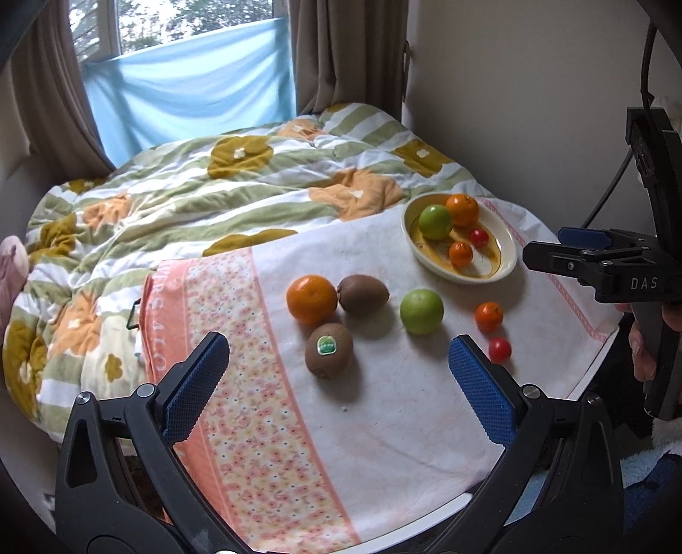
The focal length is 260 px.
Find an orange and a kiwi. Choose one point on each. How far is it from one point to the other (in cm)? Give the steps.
Orange: at (311, 295), depth ≈ 27.8 cm
Kiwi: at (363, 295), depth ≈ 28.6 cm
Gap in the image plane ≈ 5.6 cm
Depth gap = 28.6 − 27.8 = 0.8 cm
Straight-line distance = √(gap in the image plane² + depth gap²) = √(5.6² + 0.8²) = 5.7 cm
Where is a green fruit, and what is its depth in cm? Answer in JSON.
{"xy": [422, 310], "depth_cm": 26.8}
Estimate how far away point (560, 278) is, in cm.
34.8
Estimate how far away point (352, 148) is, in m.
0.864
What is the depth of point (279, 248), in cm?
38.1
